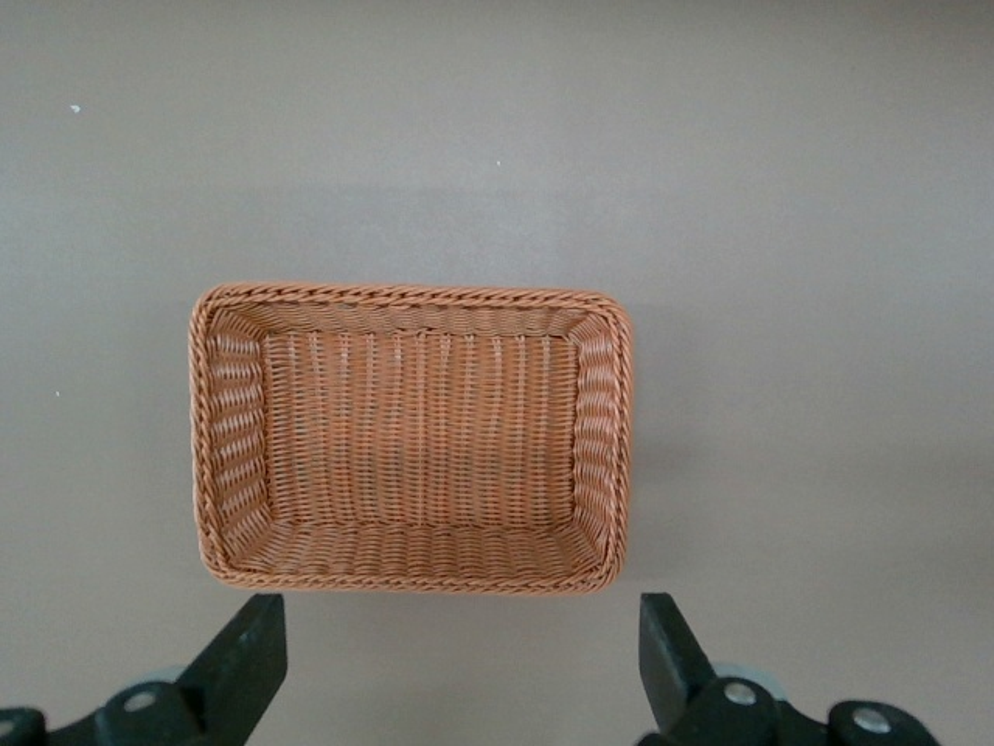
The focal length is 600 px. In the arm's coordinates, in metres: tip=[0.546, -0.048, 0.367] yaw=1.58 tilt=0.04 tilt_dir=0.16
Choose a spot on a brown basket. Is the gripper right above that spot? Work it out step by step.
Brown basket: at (398, 439)
Where the gripper would land: (488, 400)
Offset right in the image ≈ -0.079 m
Offset up in the image ≈ -0.032 m
Image right, in the arm's axes = (cos(yaw), sin(yaw)) = (cos(1.58), sin(1.58)) = (-0.009, 1.000)
Image up, in the arm's axes = (-sin(yaw), cos(yaw)) = (-1.000, -0.009)
Move = offset right · image right + offset up · image up = -0.079 · (-0.009, 1.000) + (-0.032) · (-1.000, -0.009) = (0.033, -0.079) m
Goal = tip + move = (0.546, -0.048) + (0.033, -0.079) = (0.579, -0.127) m
Distance to move = √(0.033² + (-0.079)²) = 0.086 m
Lined up (within 0.02 m)? 0.086 ≥ 0.02, so no
